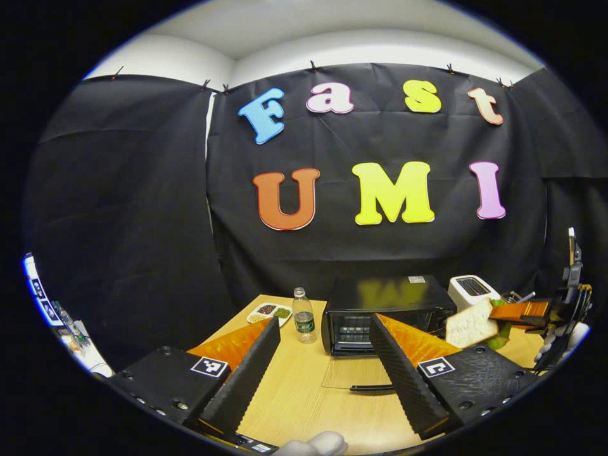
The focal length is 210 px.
Q1. Based on this photo, what's the distance between the black electric oven located at (387, 311) and the divided dish located at (267, 311) in cm? Round it. Tell me briefly.
A1. Approximately 48 centimeters.

Q2. Based on this photo, what's the distance between pixel (484, 158) and pixel (265, 101) in cm? Round it. Tell me briefly.
A2. Approximately 108 centimeters.

Q3. Based on this photo, what's the distance between pixel (289, 294) and pixel (277, 197) in cm? Round it. Tell me briefly.
A3. Approximately 52 centimeters.

Q4. Based on this photo, what's the distance between pixel (402, 112) and pixel (267, 126) in cm? Round it. Tell me briefly.
A4. Approximately 63 centimeters.

